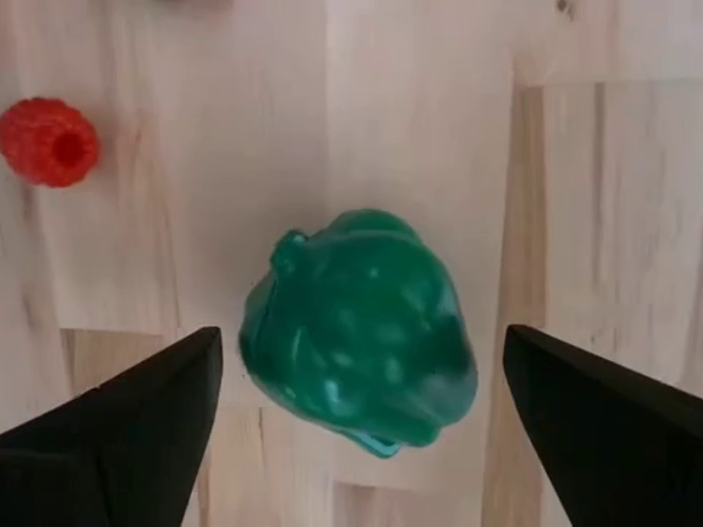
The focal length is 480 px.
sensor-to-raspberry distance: 11.8 centimetres.
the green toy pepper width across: 4.5 centimetres.
